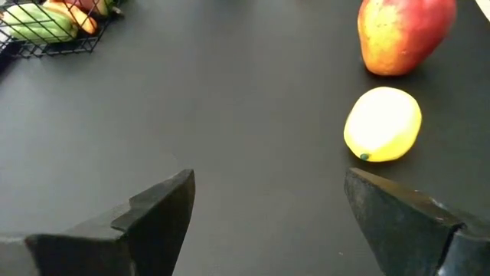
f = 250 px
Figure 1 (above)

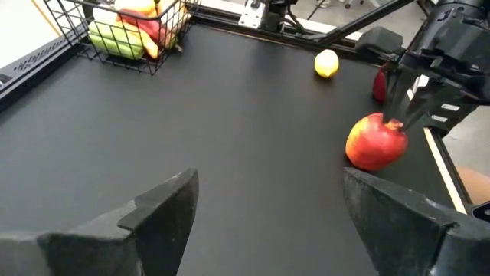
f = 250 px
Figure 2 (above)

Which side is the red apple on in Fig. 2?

right

